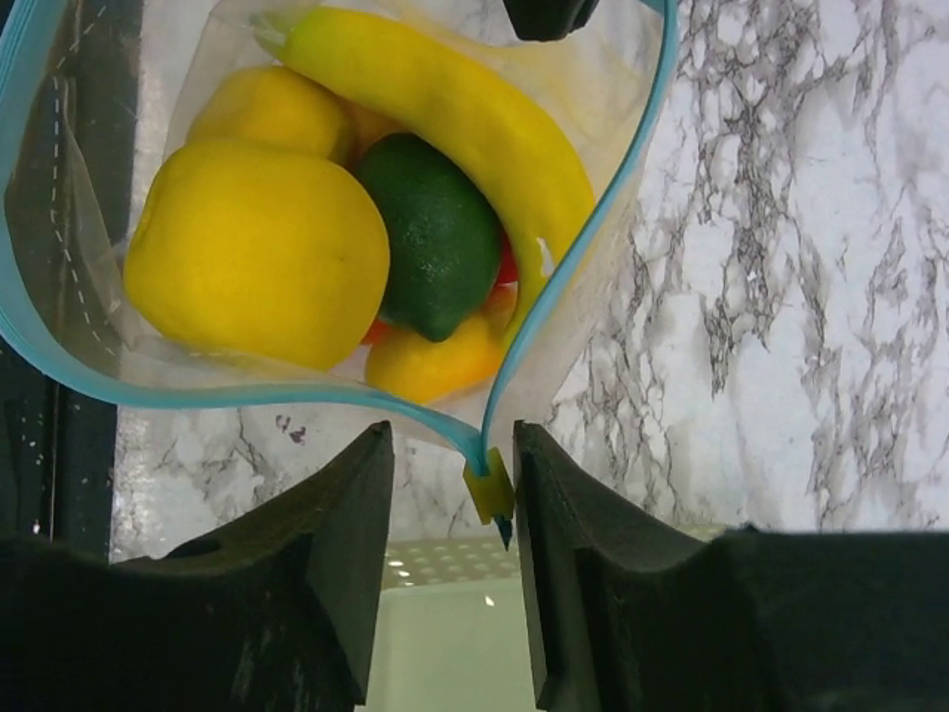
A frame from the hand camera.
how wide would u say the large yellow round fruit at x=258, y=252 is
7 centimeters.
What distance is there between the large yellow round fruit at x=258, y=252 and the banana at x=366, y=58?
9 centimeters.
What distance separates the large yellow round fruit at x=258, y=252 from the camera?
15 centimeters.
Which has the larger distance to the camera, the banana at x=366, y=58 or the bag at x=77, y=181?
The bag.
